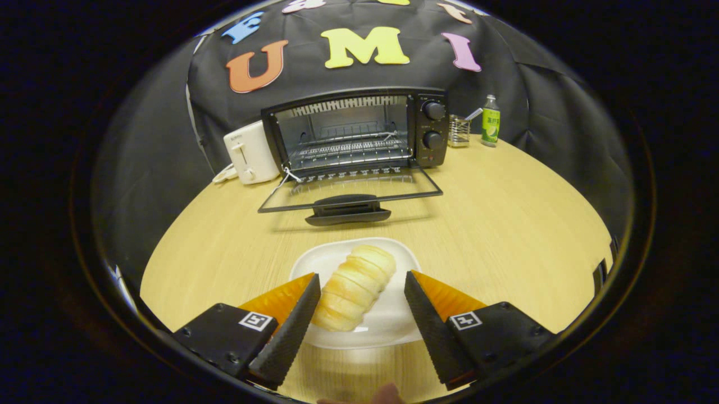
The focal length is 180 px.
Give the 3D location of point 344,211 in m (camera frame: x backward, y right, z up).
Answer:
(-0.232, -0.026, -0.010)

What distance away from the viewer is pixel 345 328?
113mm

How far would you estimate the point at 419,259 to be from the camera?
7.57 inches

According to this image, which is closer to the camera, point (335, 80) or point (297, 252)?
point (297, 252)

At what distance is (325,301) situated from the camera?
0.415ft

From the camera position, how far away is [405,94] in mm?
245

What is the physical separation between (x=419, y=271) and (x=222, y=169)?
3.271ft

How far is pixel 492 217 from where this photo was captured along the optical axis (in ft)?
0.75

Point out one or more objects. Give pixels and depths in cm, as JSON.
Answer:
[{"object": "white plate", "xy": [337, 258], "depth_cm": 20.3}, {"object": "toaster oven", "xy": [359, 132], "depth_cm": 50.0}, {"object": "ridged golden bread roll", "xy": [355, 286], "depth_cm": 13.4}]

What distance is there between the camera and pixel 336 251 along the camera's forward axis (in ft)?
0.69

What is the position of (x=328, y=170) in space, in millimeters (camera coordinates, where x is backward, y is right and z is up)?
(-330, -68, 72)

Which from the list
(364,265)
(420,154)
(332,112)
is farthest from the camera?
(332,112)

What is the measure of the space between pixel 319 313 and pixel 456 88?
94.6 cm

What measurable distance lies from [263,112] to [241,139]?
0.11 m

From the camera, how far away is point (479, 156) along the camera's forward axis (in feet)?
1.35

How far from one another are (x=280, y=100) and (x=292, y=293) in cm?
78.5

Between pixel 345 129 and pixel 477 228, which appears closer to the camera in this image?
pixel 477 228

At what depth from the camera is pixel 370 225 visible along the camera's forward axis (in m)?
0.25
